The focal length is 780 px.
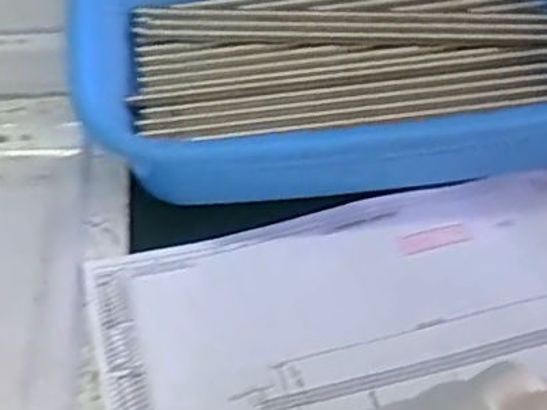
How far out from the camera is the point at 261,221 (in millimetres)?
403

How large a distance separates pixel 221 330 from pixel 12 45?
0.632 feet

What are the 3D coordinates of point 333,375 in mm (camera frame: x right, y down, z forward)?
(26, 75, 352)

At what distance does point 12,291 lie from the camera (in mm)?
365

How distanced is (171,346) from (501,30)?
250mm

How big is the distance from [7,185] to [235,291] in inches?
5.24

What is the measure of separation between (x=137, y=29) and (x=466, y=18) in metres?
0.187

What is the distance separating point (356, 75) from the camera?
43.7cm

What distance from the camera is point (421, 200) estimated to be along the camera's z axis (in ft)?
1.291

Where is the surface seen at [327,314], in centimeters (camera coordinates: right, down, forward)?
(2.5, 5.0, 36.5)

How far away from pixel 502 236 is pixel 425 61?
0.114 meters

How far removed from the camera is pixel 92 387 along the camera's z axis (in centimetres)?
34.2

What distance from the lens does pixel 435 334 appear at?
1.190 ft

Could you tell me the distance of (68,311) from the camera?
36.1cm

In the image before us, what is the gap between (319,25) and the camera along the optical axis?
451mm

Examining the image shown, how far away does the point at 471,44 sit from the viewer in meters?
0.441

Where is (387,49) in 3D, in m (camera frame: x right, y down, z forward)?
(0.063, -0.087, 0.442)

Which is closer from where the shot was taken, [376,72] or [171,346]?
[171,346]

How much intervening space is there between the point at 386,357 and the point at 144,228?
13.5cm
